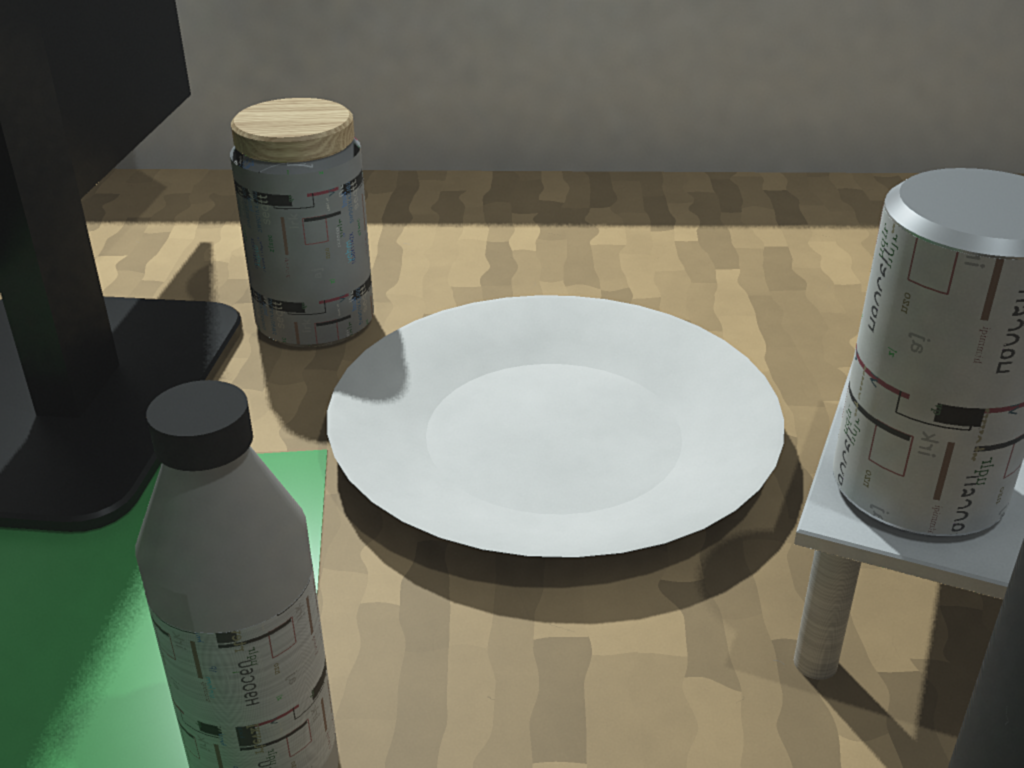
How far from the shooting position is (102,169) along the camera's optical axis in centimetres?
67.4

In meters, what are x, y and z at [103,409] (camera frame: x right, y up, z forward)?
(-0.227, -0.014, 0.613)

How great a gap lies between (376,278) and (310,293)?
10.9cm

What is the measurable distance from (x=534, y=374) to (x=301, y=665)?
309 millimetres

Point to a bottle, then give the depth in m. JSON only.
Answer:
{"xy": [232, 591], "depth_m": 0.341}

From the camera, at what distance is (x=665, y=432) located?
606 millimetres

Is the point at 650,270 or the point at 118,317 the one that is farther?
the point at 650,270

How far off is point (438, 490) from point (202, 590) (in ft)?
0.741

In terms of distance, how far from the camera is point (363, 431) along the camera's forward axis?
586 mm

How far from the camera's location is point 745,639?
1.584ft

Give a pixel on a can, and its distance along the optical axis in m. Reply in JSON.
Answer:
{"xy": [940, 358], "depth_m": 0.368}

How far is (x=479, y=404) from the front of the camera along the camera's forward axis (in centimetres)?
62.9

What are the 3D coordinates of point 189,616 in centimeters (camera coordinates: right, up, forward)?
(-10.1, -7.3, 34.6)

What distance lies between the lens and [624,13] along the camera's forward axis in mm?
854

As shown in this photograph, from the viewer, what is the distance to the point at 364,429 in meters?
0.588

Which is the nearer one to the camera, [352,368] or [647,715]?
[647,715]

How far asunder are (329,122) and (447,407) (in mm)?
177

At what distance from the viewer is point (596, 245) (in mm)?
808

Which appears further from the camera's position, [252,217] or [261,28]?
[261,28]
